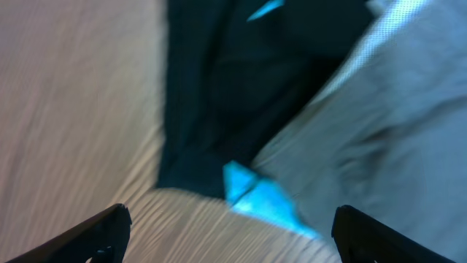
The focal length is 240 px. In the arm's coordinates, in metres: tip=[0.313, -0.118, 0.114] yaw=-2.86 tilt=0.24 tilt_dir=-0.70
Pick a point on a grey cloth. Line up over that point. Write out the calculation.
Grey cloth: pixel (368, 153)
Spot straight below the gripper: (248, 147)
Offset right in the image ≈ 0.087 m
Offset up in the image ≈ 0.002 m
Image right, in the arm's axes = (cos(yaw), sin(yaw)) = (cos(-2.86), sin(-2.86)) = (-0.961, -0.278)
Image up, in the arm's axes = (-sin(yaw), cos(yaw)) = (0.278, -0.961)
Move = offset right · image right + offset up · image up = 0.087 · (-0.961, -0.278) + 0.002 · (0.278, -0.961) = (-0.083, -0.026) m
Goal = tip + move = (0.313, -0.118) + (-0.083, -0.026) = (0.230, -0.144) m
Length of the move = √((-0.083)² + (-0.026)²) = 0.087 m
Lined up to begin with (within 0.02 m)? 0.087 ≥ 0.02, so no
